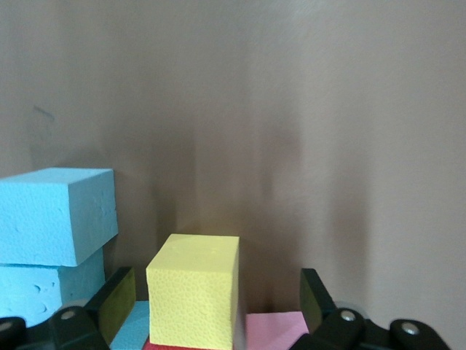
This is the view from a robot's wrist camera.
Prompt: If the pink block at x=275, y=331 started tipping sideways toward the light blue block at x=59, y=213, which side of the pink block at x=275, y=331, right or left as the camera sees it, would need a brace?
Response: Left

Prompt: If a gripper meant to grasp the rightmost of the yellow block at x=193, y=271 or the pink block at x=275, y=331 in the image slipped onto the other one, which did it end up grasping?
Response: The yellow block

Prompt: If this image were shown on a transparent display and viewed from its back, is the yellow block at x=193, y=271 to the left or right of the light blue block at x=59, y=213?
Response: Left

